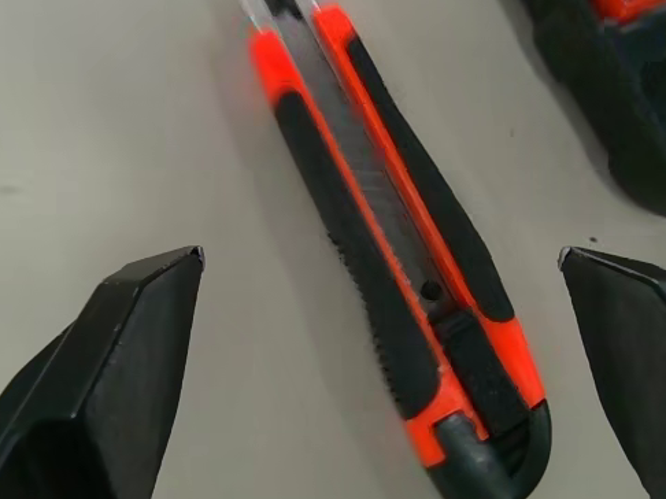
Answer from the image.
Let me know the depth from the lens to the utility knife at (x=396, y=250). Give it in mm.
Relative to the camera, the utility knife at (x=396, y=250) sits at a depth of 142 millimetres.
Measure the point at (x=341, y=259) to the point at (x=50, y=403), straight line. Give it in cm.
The distance from the point at (x=341, y=259) to the point at (x=50, y=403) is 9 centimetres.
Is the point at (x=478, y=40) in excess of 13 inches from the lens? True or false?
false
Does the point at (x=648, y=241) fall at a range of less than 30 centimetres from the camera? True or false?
true
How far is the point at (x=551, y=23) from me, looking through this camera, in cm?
Relative to the camera, the point at (x=551, y=23) sits at a depth of 15 centimetres.
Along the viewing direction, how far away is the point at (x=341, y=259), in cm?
Measured from the camera, the point at (x=341, y=259) is 15 centimetres away.
